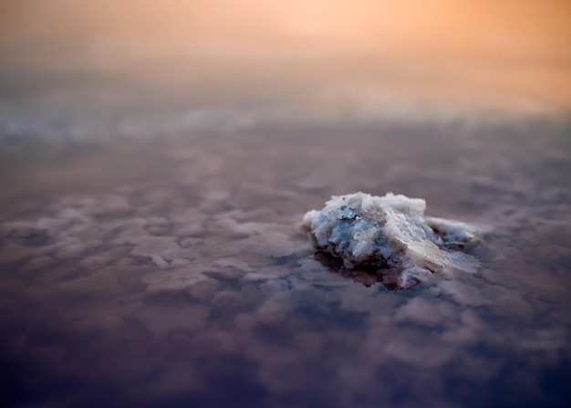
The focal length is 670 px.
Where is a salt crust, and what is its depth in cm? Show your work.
Location: (390, 237)
Endpoints: (303, 219), (476, 261)
Size in the image = sqrt((476 - 303)^2 + (261 - 219)^2) = 178 px
Actual size ≈ 12.0 cm
Depth = focal length * actual size / size in the image = 670 * 12.0 / 178 = 45.2 cm
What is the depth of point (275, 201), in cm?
55.0
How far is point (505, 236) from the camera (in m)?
0.479
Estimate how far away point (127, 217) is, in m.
0.518
